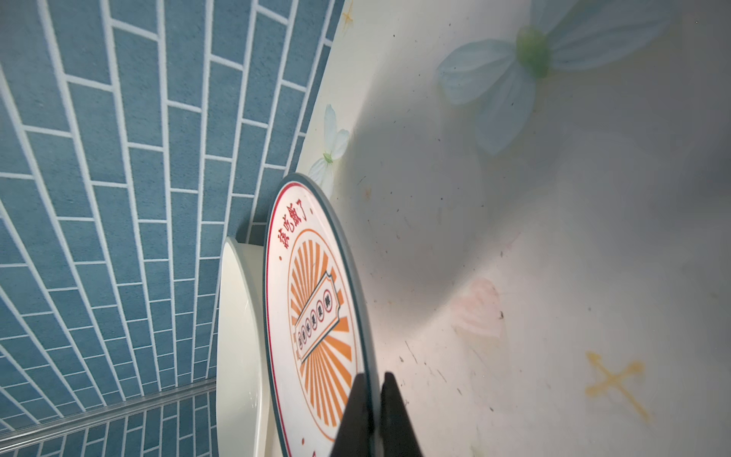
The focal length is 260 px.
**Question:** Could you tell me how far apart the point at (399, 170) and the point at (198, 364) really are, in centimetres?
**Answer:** 90.5 centimetres.

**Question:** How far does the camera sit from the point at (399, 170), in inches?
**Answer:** 8.8 inches.

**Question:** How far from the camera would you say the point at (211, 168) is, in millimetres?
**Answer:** 396 millimetres.

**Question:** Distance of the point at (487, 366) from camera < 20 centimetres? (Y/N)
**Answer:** Y.

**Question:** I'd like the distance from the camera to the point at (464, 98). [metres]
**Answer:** 0.172 metres.

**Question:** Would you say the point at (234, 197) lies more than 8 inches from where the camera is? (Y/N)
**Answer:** Y.

